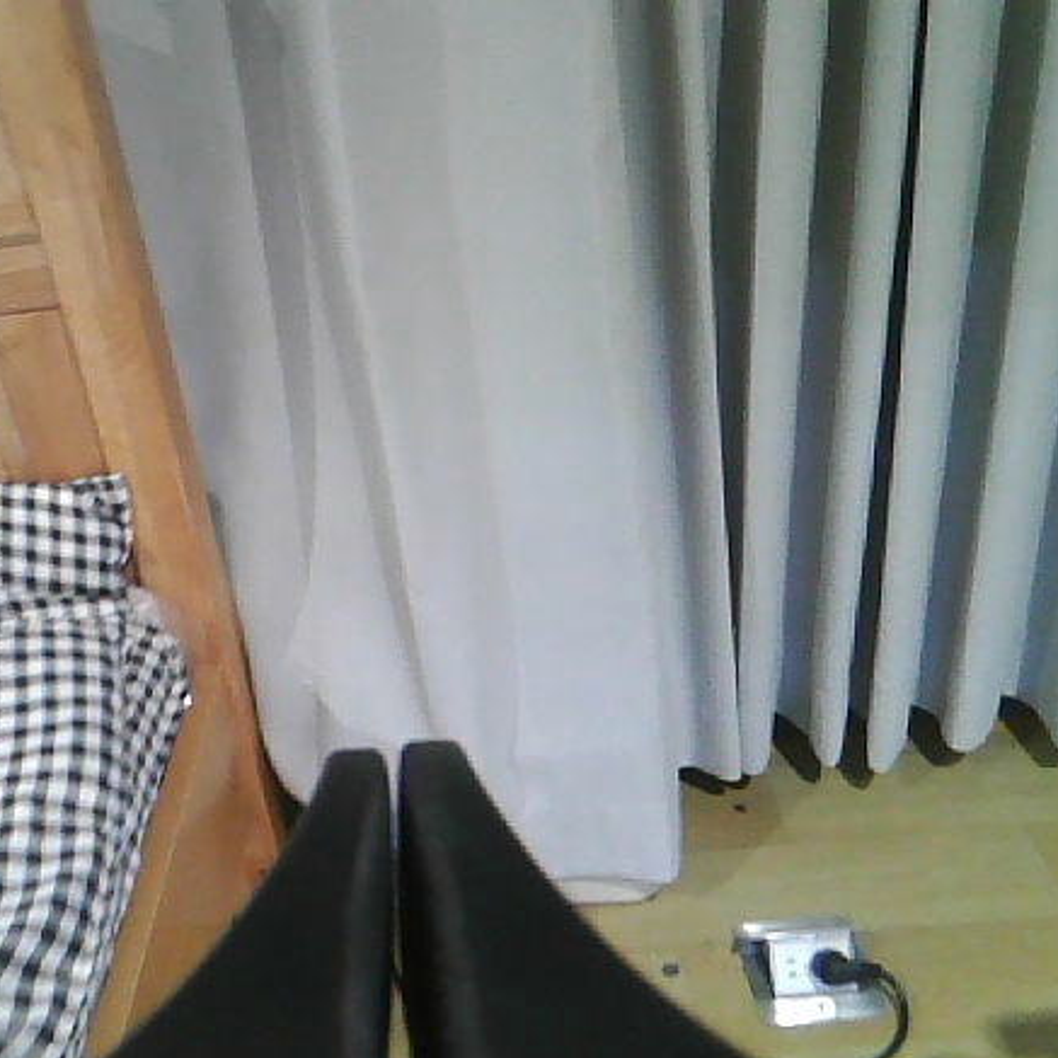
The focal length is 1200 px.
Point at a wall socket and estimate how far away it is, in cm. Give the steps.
Pixel: (778, 950)
Edge pixels: (803, 917), (816, 1023)
Size in pixels = √((816 − 803)² + (1023 − 917)²) = 107 px
Actual size ≈ 10.6 cm
Depth = focal length × actual size ÷ size in pixels = 1200 × 10.6 ÷ 107 = 118.9 cm
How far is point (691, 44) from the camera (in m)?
1.001
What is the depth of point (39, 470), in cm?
101.9
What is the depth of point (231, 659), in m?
1.110
